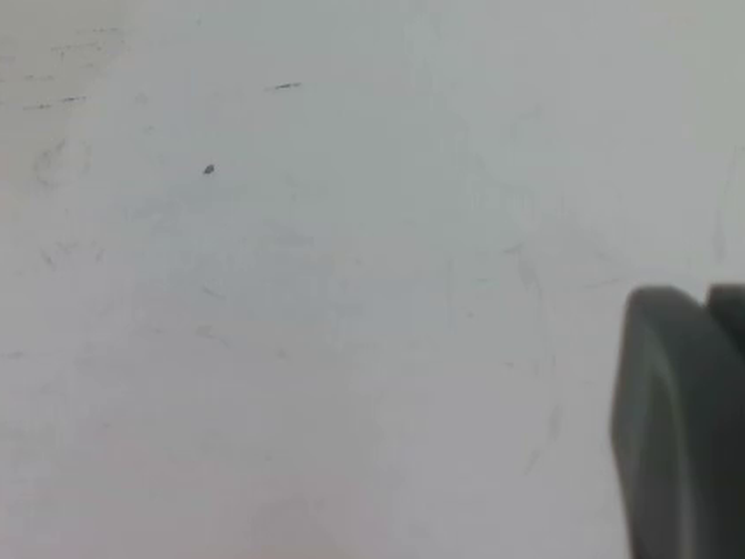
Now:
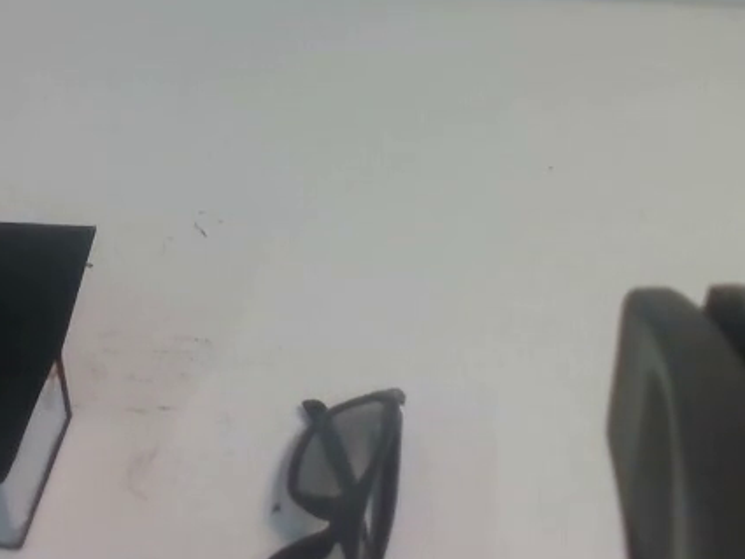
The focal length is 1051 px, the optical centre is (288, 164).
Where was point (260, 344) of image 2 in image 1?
[175, 20]
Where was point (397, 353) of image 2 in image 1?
out of view
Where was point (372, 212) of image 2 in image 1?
out of view
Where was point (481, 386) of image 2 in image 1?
[440, 11]
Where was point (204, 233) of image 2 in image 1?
out of view
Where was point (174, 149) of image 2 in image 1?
out of view
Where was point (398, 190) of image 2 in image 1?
out of view
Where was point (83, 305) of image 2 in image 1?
out of view
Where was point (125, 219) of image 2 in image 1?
out of view
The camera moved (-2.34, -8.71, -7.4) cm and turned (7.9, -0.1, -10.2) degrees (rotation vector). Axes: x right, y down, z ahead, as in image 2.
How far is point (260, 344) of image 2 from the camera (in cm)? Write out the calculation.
Match in image 1: (175, 20)
Lens distortion: small
Corrected for the turn = (175, 20) rotated by (-7.9, 0.1, 10.2) degrees = (192, 148)
Shift in y = 148 - 344 = -196 px
Pixels from centre = 148 - 164 = -16 px
Depth = (focal length × move down - pixels from centre × move ahead) / shift = (1051 × (-8.71) - (-16) × (-7.4)) / (-196) = (-9154.21 - 118.4) / (-196) = -9272.61 / (-196) = 47.3 cm
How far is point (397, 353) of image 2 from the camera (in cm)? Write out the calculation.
Match in image 1: out of view, so can't triangulate
Depth ≈ 46.8 cm
